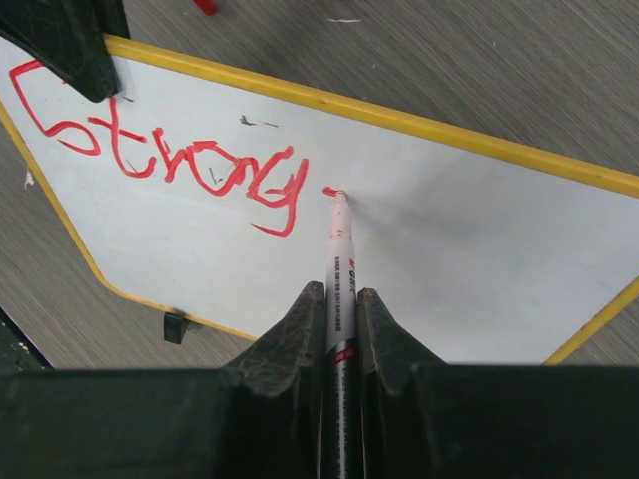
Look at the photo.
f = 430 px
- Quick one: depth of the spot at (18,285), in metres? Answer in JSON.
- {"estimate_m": 0.387}
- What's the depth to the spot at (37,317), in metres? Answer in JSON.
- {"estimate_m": 0.384}
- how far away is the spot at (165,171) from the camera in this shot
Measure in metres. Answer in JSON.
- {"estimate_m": 0.209}
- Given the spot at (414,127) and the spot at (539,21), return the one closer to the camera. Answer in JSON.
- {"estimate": "spot at (414,127)"}
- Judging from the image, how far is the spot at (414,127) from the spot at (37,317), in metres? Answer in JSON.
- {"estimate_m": 0.377}
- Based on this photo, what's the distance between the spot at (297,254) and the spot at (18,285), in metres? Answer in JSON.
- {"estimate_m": 0.298}
